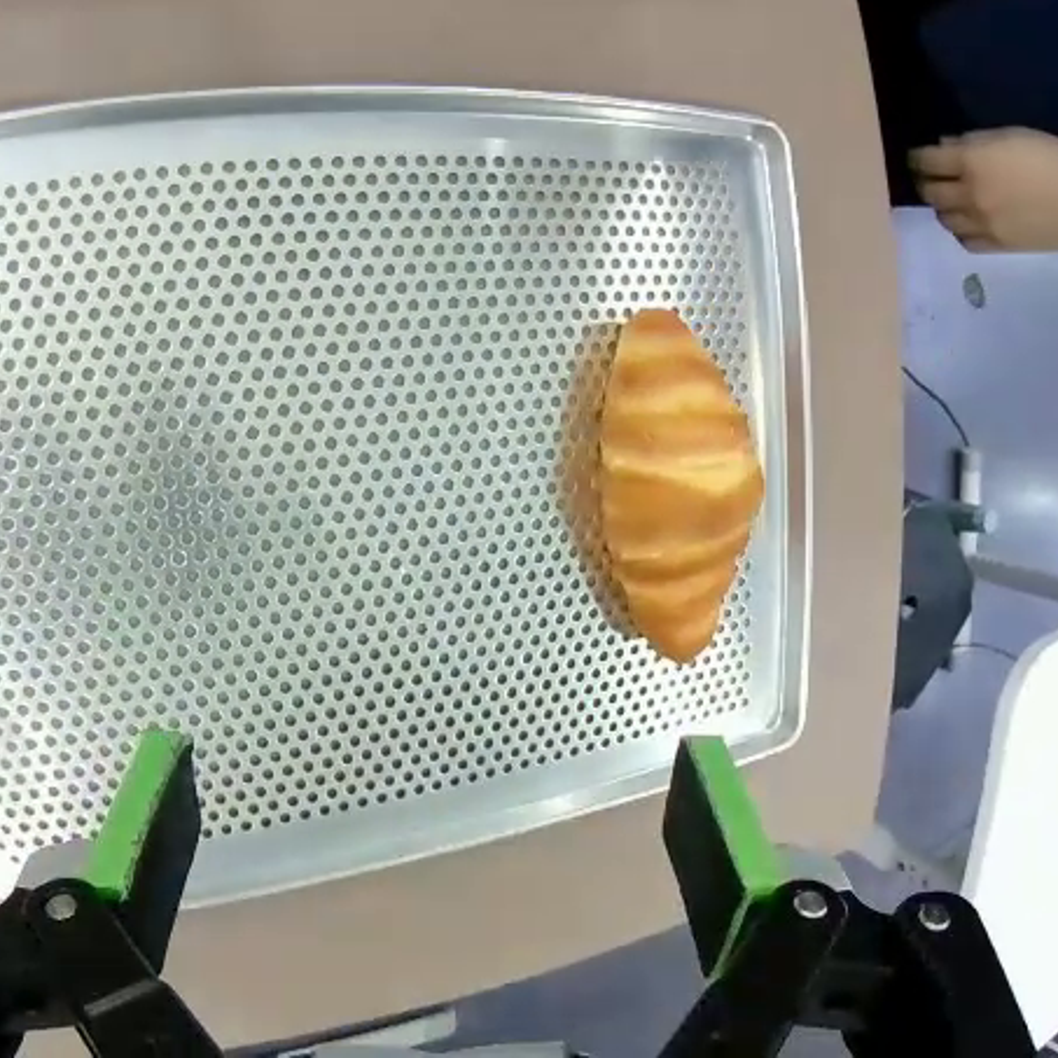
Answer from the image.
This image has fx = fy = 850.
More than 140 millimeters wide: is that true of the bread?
no
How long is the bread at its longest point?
around 140 millimeters
